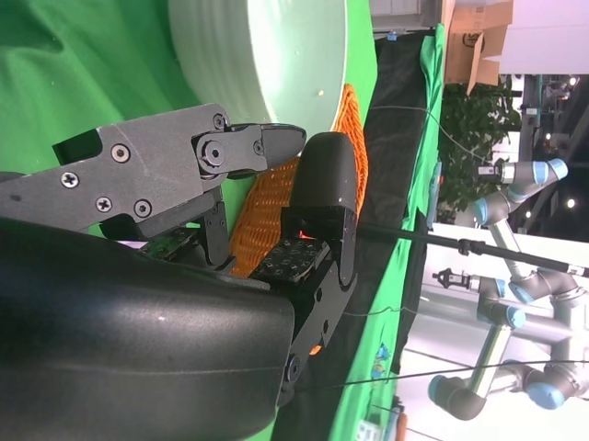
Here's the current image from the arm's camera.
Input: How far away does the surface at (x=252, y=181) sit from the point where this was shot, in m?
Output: Approximately 0.400 metres
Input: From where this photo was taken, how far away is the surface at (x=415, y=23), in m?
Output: Approximately 2.064 metres
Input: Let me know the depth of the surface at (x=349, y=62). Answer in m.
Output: Approximately 0.641 metres
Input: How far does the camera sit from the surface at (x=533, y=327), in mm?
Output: Approximately 1511 millimetres
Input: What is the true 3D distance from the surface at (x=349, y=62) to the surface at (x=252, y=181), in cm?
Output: Approximately 36.9 centimetres
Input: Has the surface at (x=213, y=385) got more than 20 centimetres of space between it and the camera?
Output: No
